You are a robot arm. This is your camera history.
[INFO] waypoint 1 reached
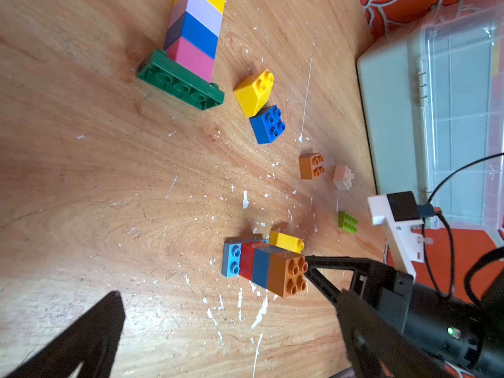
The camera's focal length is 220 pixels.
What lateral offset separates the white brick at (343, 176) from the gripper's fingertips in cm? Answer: Right by 20.7 cm.
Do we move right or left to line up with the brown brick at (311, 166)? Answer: Right.
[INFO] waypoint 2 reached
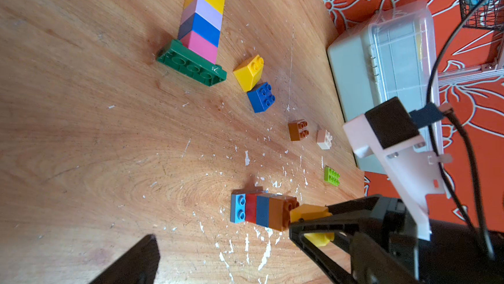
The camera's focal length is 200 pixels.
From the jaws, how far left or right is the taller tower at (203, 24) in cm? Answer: Left by 5.1 cm.
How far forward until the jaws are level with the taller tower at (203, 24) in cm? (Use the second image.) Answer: 16.2 cm.
